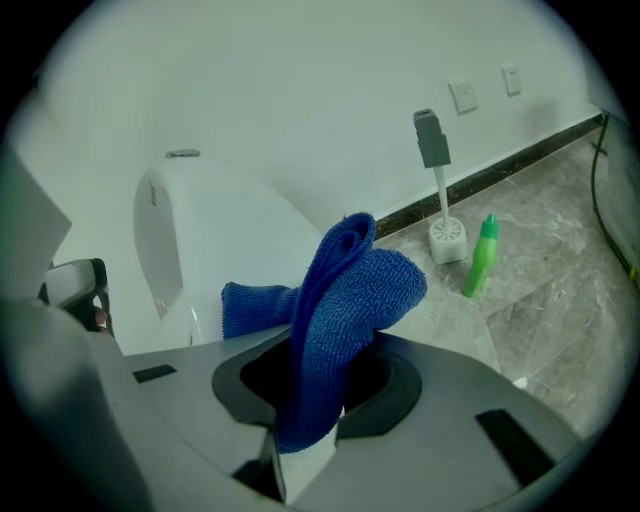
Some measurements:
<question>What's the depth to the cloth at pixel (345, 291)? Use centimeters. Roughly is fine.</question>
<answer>Roughly 6 cm.</answer>
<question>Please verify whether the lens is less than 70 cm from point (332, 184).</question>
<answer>Yes.</answer>
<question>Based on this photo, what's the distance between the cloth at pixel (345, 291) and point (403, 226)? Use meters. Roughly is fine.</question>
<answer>The distance is about 0.61 m.</answer>
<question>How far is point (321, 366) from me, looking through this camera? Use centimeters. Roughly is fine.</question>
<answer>6 cm from the camera.</answer>
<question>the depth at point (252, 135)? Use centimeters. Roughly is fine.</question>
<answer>Its depth is about 34 cm.</answer>
